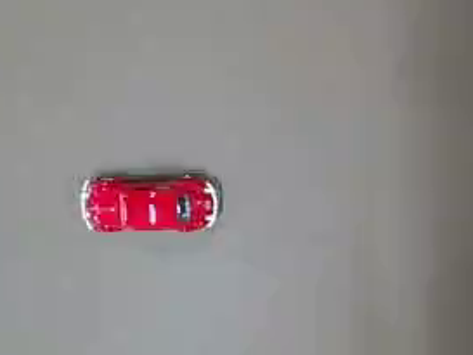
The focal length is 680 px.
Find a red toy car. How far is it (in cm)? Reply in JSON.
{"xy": [116, 205], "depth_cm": 56.5}
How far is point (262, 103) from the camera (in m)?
0.570
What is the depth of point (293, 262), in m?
0.593
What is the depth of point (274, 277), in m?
0.596
